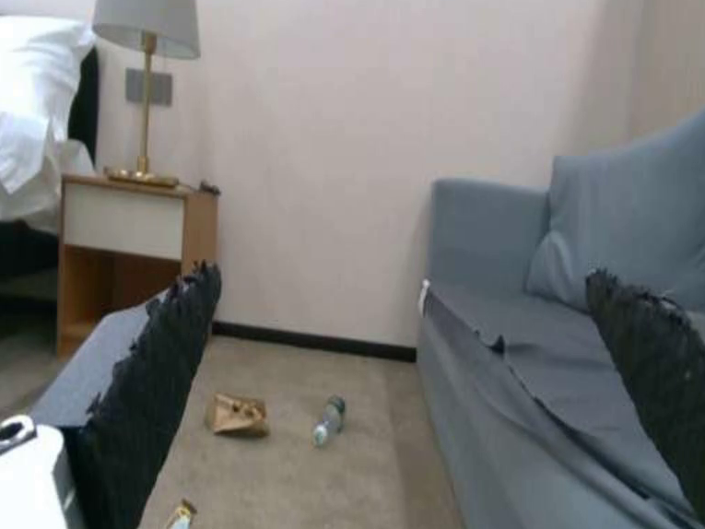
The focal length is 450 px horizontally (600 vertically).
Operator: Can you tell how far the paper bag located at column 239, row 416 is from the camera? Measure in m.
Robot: 1.136 metres.
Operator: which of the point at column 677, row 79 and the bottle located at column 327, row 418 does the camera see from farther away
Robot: The point at column 677, row 79.
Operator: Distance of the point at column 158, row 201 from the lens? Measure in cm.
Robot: 140.0 centimetres.
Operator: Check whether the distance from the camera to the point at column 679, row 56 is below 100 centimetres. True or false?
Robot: False.
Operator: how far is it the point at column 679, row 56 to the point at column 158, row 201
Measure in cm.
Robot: 175.3 centimetres.
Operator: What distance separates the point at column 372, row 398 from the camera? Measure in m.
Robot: 1.467 metres.
